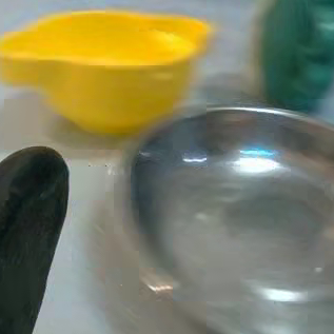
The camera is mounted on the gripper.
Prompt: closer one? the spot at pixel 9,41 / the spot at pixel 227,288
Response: the spot at pixel 227,288

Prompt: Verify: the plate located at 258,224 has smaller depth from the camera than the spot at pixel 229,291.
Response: no

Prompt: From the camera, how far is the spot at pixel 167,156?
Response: around 22.9 centimeters

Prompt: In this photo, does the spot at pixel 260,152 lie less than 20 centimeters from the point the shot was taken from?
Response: no

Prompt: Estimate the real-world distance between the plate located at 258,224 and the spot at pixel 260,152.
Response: around 5.0 centimeters

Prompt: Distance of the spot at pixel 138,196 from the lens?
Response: around 19.9 centimeters

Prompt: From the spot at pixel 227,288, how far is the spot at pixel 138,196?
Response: around 5.6 centimeters

